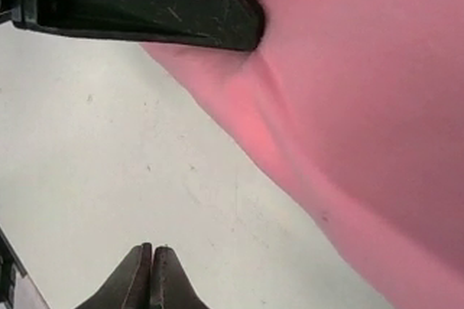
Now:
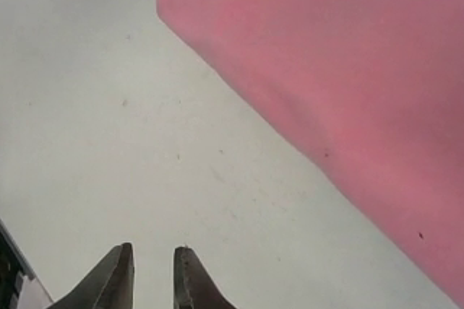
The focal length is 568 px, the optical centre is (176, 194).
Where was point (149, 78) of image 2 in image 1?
[114, 73]
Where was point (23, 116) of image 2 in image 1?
out of view
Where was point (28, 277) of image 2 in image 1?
[19, 273]
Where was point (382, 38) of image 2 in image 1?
[375, 49]
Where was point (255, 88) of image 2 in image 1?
[223, 104]
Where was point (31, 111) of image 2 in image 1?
[4, 98]
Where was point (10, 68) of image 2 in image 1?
out of view
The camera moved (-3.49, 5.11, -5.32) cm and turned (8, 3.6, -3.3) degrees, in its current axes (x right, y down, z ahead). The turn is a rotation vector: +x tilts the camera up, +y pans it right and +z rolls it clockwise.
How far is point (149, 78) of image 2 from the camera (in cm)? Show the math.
Same point in image 1: (114, 73)
Lens distortion: small
Without the rotation = (114, 73) rotated by (-8, -3.6, 3.3) degrees = (84, 149)
Disparity in y = 149 - 78 = 71 px
Pixels from centre = 149 - 194 = -45 px
Depth = (focal length · move down - pixels from centre · move ahead) / disparity = (568 · 5.11 - (-45) · (-5.32)) / 71 = (2902.48 - 239.4) / 71 = 2663.08 / 71 = 37.5 cm
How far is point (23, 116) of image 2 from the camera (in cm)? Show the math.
Same point in image 1: out of view, so can't triangulate
Depth ≈ 51.7 cm
